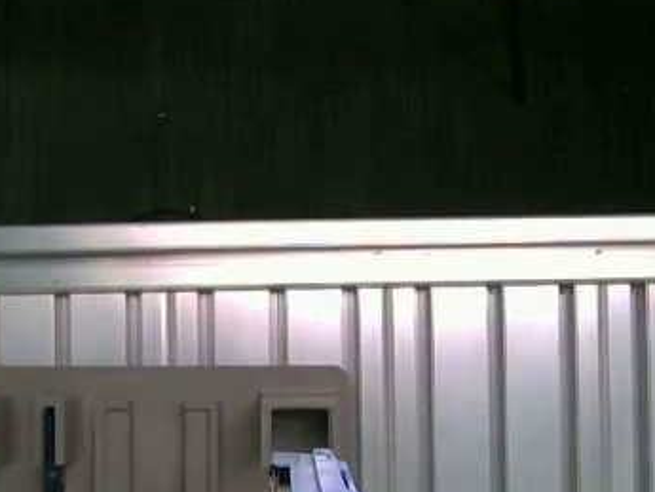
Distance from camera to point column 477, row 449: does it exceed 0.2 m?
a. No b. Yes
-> b. Yes
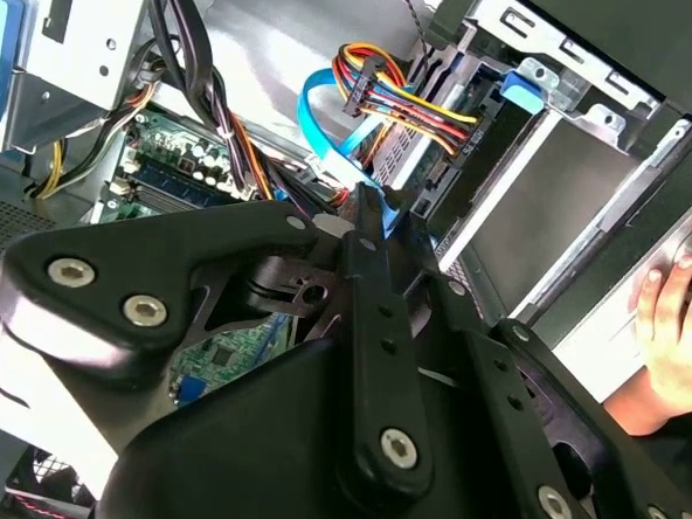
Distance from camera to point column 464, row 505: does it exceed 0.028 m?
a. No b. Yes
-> b. Yes
